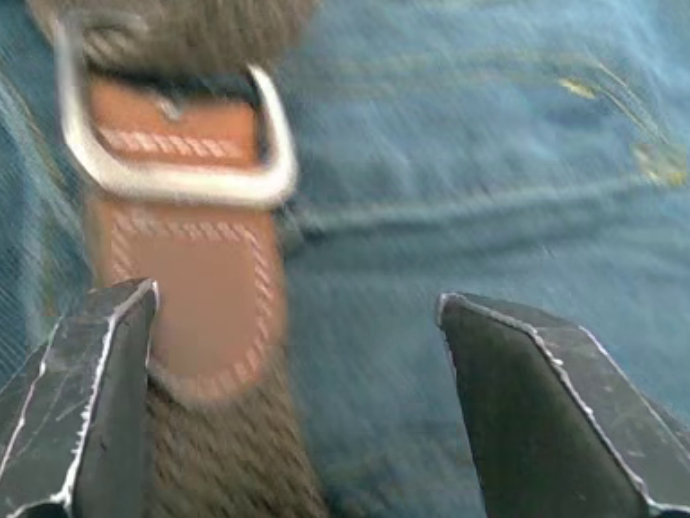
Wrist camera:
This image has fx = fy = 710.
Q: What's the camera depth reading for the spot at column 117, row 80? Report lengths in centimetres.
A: 10.6 centimetres
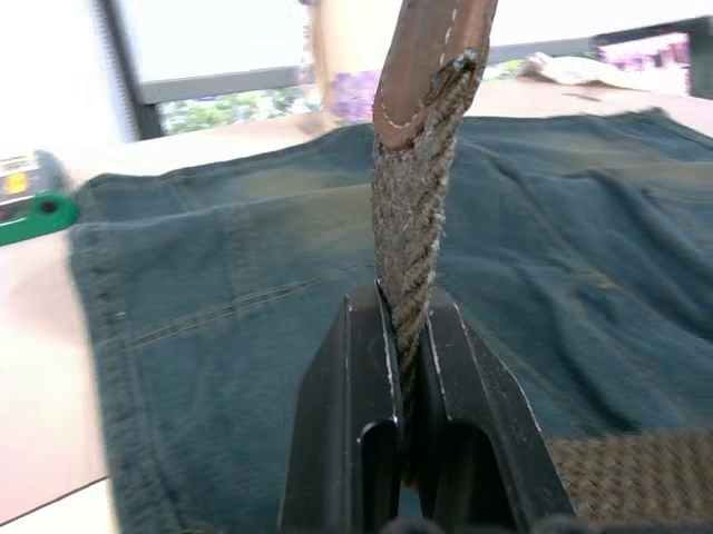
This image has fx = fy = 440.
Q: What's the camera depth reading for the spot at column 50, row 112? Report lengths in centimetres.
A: 55.3 centimetres
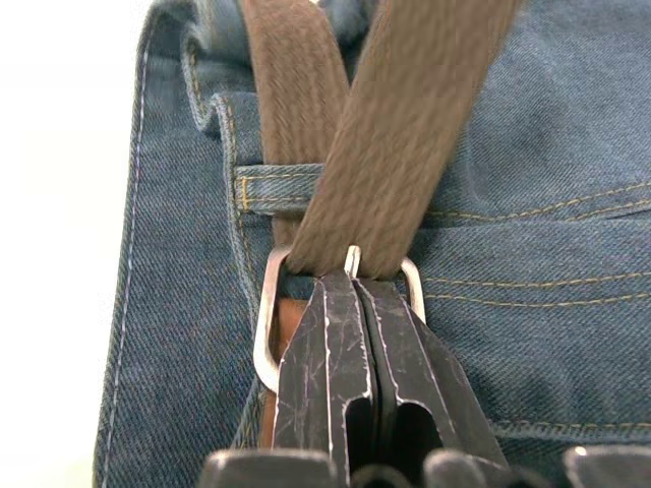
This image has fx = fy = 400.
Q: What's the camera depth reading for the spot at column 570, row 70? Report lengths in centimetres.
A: 15.5 centimetres
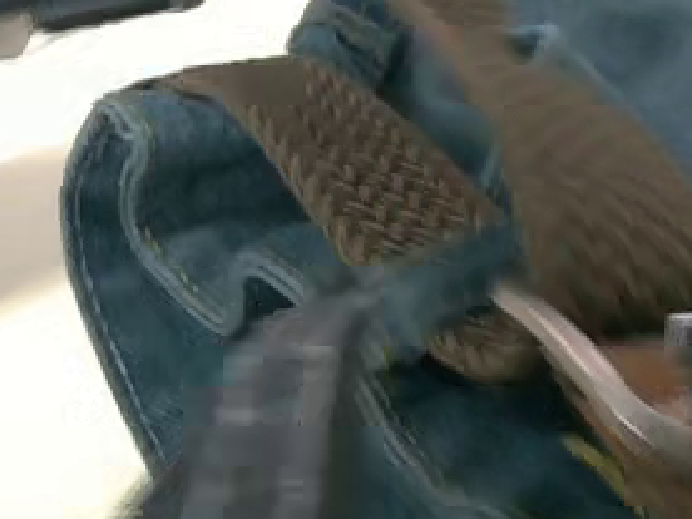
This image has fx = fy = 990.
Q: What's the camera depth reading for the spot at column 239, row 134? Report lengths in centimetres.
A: 17.6 centimetres
